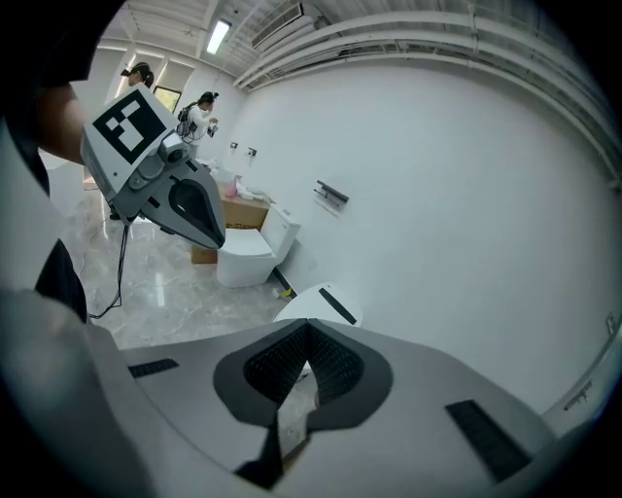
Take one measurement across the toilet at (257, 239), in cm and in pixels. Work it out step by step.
True size ≈ 83.4 cm
Edges: (234, 287), (275, 204)
Size in the image = √((275 − 234)² + (287 − 204)²) = 93 px
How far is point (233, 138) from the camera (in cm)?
286.7
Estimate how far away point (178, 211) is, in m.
0.131
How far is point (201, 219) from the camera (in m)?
0.167
